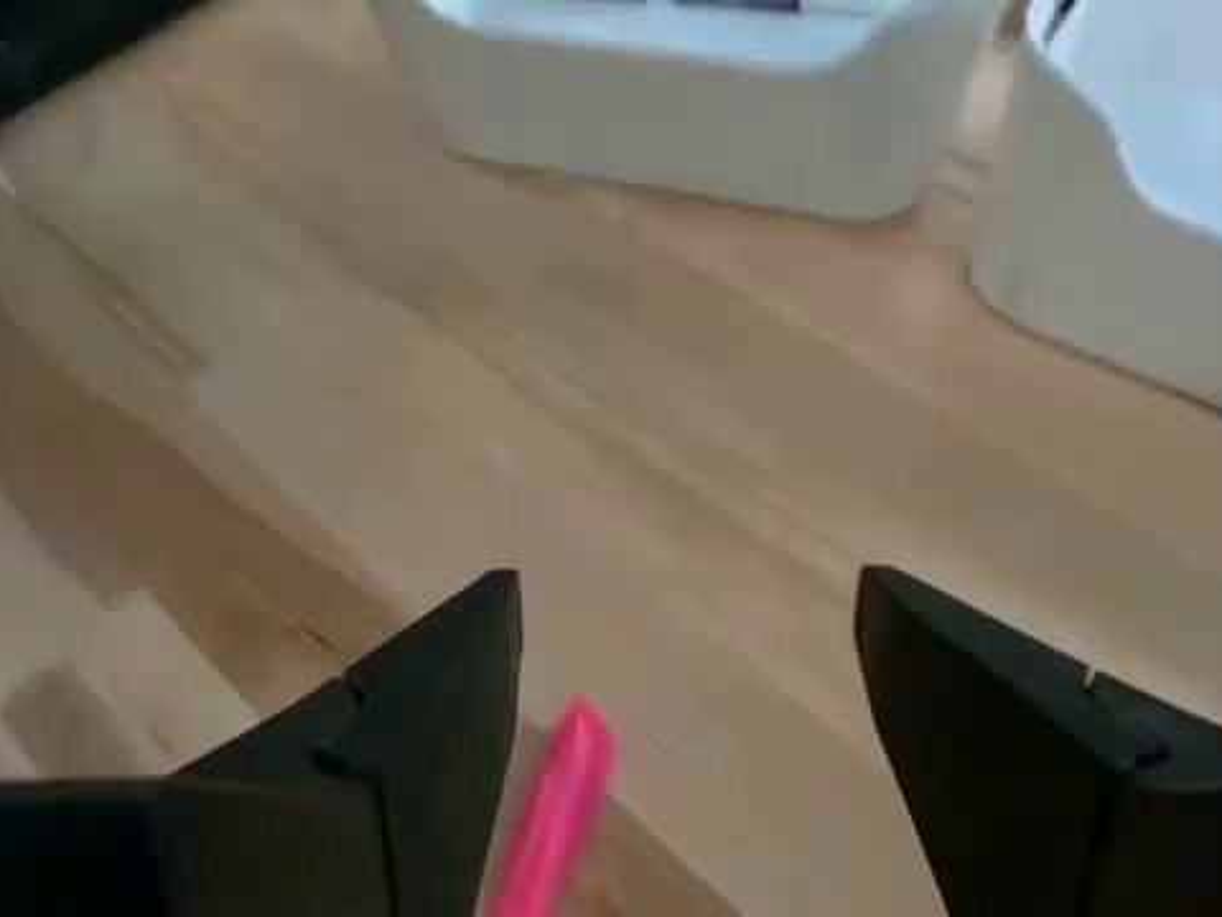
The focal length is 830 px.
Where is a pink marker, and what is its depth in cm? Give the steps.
Location: (581, 755)
Edges: (528, 803), (590, 826)
Apparent size = sqrt((590 - 528)**2 + (826 - 803)**2) = 66 px
True size ~ 1.5 cm
Depth = focal length * true size / apparent size = 830 * 1.5 / 66 = 18.9 cm
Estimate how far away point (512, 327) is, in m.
0.259
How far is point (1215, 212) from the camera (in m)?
0.253
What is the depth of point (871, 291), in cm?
25.4
